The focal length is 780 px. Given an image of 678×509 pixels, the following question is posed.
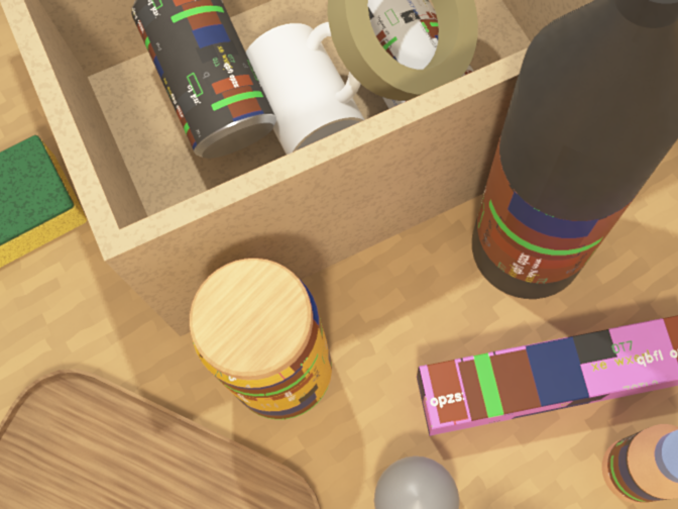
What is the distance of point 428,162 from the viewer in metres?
0.514

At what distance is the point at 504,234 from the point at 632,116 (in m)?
0.162

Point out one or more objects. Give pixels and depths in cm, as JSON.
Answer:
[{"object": "bottle", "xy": [657, 464], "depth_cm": 45.3}, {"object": "jar", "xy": [262, 337], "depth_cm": 43.2}]

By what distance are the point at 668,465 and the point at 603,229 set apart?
142mm

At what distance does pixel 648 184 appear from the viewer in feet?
2.016

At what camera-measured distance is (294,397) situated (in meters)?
0.498

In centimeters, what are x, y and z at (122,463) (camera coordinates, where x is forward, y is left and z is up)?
(55.9, 15.4, -14.8)

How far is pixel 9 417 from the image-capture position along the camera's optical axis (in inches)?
22.39

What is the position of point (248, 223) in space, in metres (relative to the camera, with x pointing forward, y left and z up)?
(0.473, 0.055, 0.019)

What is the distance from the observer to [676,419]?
551mm

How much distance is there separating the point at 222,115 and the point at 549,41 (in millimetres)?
257

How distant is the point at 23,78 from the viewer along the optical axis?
67.9 centimetres

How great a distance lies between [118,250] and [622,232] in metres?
0.382

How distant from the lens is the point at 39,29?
0.506m

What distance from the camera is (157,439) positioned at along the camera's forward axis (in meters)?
0.563
